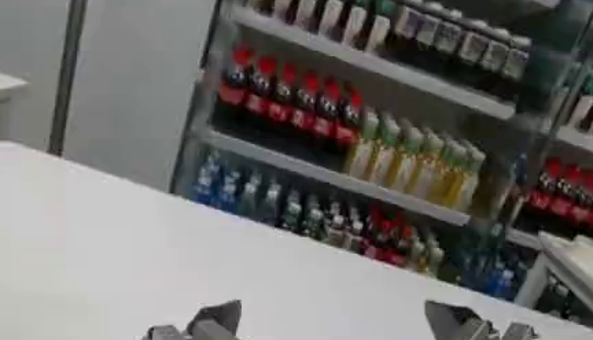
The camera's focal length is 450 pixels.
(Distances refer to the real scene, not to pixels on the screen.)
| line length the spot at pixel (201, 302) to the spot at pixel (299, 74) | 1.04 m. |
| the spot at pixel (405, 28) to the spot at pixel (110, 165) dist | 1.40 m. |
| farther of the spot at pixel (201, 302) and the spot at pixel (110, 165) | The spot at pixel (110, 165). |
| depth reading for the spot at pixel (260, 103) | 1.37 m. |
